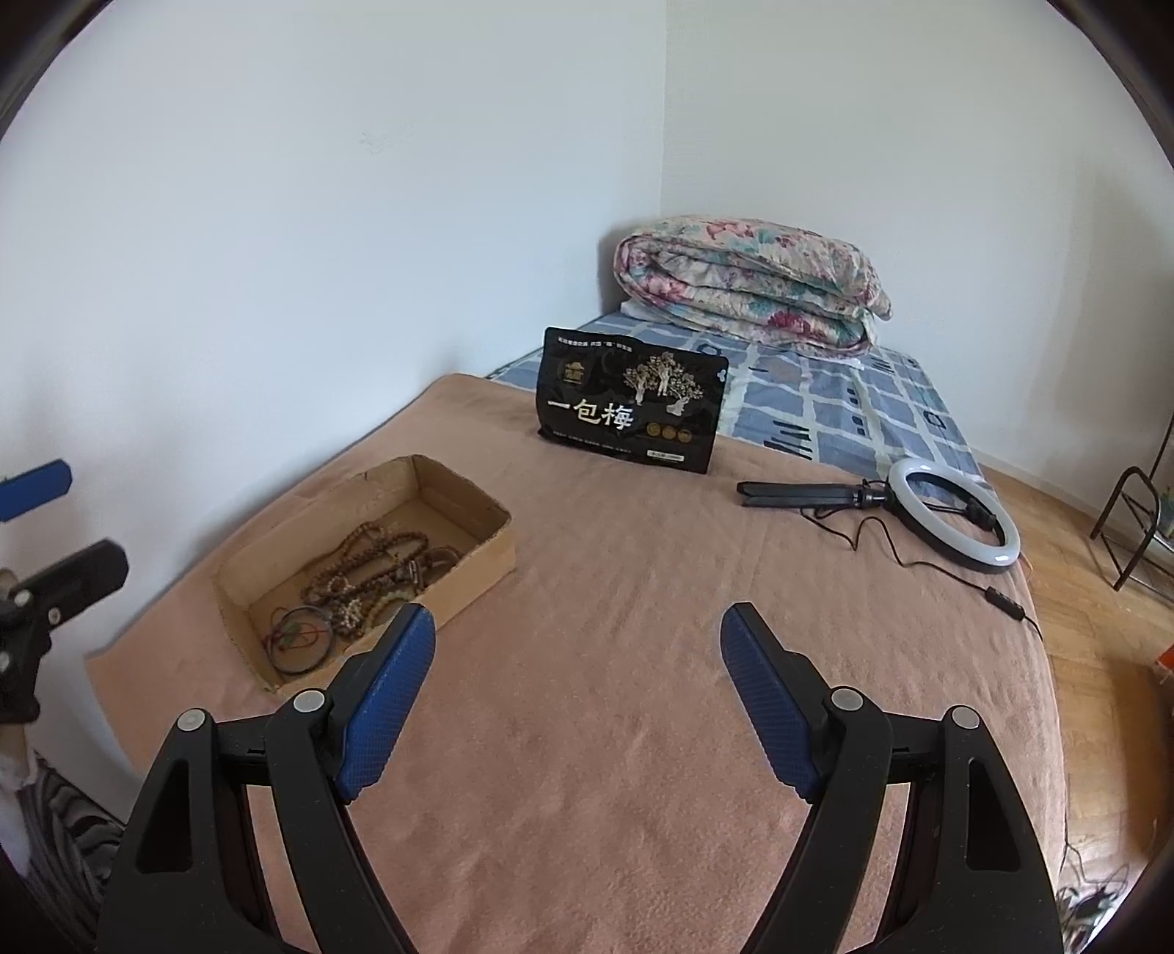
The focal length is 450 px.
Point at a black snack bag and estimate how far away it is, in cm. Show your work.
Position in the image: (635, 400)
Edge pixels: (537, 380), (719, 417)
Size in pixels = √((719 - 537)² + (417 - 380)²) = 186 px
Real size ≈ 23.6 cm
Distance from the camera = focal length · real size / size in pixels = 450 · 23.6 / 186 = 57.1 cm
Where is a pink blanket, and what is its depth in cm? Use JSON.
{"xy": [661, 588], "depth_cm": 40.9}
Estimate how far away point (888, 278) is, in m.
1.158
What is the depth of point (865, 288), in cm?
84.8
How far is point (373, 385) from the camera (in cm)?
61.8
